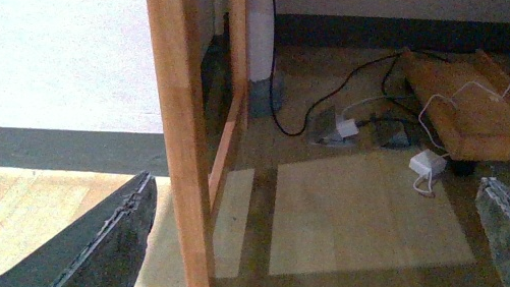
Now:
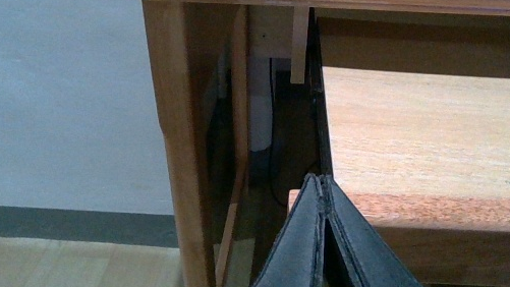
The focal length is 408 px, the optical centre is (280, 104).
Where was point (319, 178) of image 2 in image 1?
on the gripper
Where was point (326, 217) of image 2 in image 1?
on the gripper
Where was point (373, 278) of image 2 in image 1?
on the gripper
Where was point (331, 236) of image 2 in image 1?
on the gripper
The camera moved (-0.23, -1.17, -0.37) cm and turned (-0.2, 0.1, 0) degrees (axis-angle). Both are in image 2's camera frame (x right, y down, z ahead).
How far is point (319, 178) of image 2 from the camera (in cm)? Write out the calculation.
In image 1: it moves with the camera, so can't triangulate
Depth by eye ≈ 9.6 cm
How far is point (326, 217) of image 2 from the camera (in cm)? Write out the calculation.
In image 1: it moves with the camera, so can't triangulate
Depth by eye ≈ 8.2 cm
